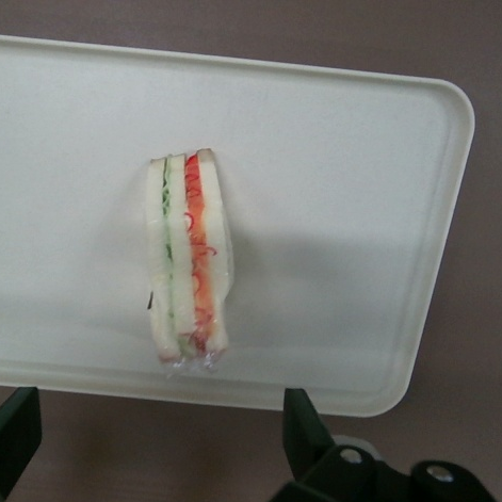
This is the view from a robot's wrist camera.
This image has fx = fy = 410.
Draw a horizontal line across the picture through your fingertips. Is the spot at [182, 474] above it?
No.
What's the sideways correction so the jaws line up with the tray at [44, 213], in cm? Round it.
Left by 10 cm.
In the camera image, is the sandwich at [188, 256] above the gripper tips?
Yes.
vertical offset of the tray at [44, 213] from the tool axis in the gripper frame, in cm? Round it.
Up by 6 cm.
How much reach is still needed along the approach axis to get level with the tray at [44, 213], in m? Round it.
0.16 m.
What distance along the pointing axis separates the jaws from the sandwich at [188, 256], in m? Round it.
0.10 m.
